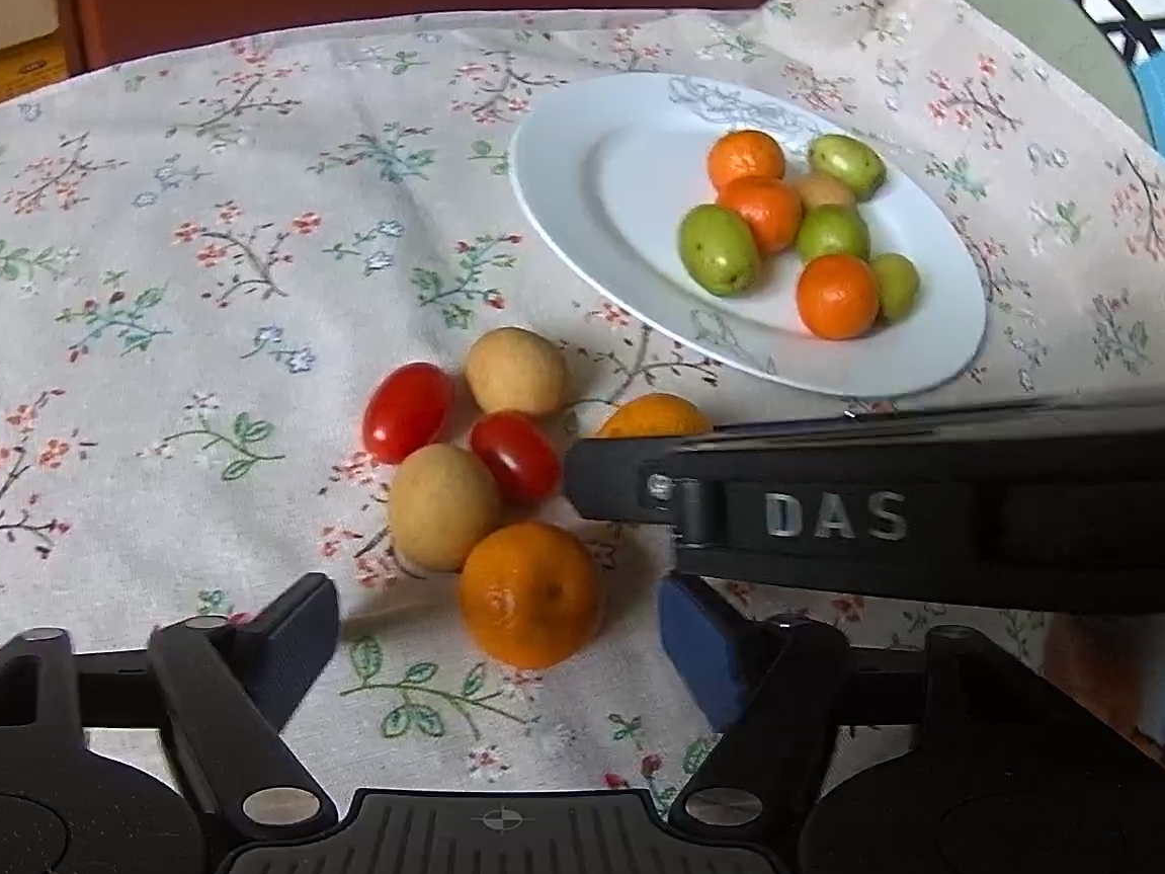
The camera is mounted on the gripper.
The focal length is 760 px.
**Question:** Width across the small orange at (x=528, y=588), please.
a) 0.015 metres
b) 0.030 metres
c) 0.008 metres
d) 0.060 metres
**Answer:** b) 0.030 metres

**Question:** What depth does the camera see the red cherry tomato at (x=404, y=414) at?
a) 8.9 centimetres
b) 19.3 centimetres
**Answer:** b) 19.3 centimetres

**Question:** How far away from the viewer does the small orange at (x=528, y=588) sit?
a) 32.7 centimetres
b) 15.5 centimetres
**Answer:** b) 15.5 centimetres

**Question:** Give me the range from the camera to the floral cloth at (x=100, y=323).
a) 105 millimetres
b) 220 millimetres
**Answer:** b) 220 millimetres

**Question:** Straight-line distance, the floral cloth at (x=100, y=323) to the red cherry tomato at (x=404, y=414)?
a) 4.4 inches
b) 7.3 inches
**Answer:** a) 4.4 inches

